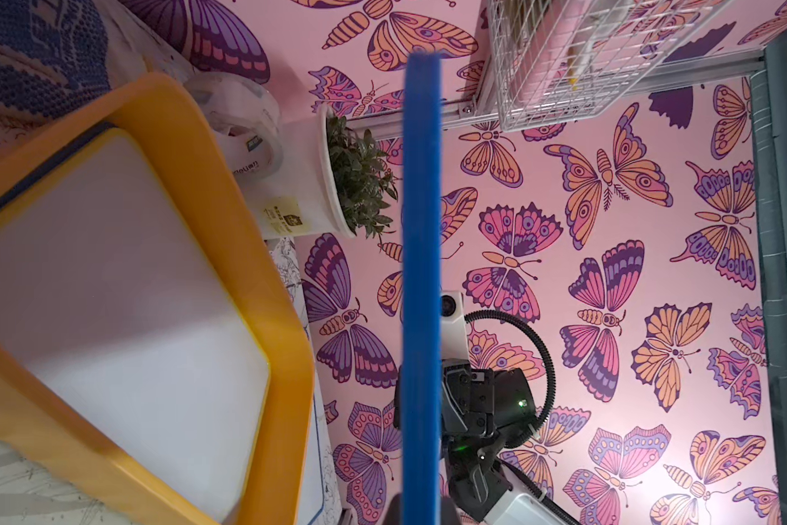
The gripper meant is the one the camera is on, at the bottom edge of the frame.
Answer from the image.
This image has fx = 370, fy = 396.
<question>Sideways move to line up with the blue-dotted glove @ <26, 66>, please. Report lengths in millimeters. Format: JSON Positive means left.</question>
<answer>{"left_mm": 249}</answer>
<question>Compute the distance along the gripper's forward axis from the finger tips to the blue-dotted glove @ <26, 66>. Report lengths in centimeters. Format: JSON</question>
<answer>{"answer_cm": 20.9}</answer>
